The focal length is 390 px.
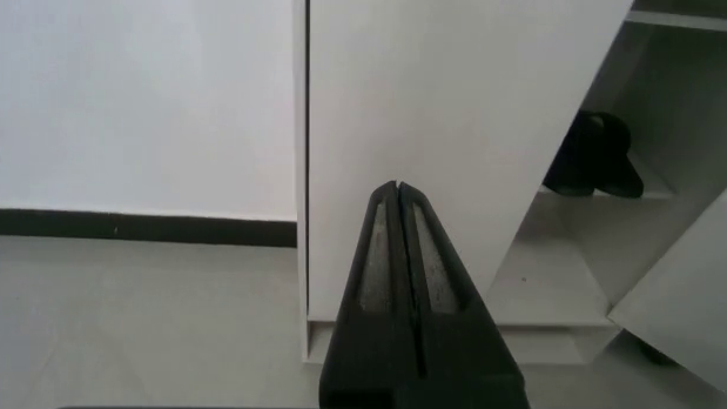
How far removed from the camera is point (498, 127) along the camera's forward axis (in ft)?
1.148

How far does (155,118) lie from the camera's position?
2.102ft

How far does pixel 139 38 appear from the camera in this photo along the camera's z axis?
0.564m

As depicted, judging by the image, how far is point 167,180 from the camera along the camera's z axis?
0.719m

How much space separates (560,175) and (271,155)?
18.20 inches

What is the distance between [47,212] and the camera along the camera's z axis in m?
0.758

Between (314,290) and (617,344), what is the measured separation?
25.63 inches

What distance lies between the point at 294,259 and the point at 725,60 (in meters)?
0.733

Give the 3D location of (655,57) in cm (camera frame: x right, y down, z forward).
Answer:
(43.8, -22.1, 57.6)

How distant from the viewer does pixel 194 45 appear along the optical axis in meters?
0.569

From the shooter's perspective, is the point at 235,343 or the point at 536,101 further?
the point at 235,343

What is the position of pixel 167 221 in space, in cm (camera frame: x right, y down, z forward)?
(-39.1, 3.4, 77.3)

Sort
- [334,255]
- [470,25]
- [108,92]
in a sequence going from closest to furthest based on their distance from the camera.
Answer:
[470,25]
[334,255]
[108,92]

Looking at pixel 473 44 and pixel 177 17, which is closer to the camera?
pixel 473 44

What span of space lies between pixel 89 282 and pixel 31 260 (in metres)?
0.138

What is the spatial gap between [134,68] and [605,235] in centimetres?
80.4

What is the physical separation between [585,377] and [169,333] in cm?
74.9

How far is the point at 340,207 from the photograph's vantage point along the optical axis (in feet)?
1.314

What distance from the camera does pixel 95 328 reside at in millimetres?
668

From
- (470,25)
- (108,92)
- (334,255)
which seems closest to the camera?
(470,25)

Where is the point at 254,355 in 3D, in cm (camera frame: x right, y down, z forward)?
(-18.6, 25.8, 65.6)

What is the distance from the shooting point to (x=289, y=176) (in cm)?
71.2

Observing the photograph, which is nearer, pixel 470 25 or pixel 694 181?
pixel 470 25
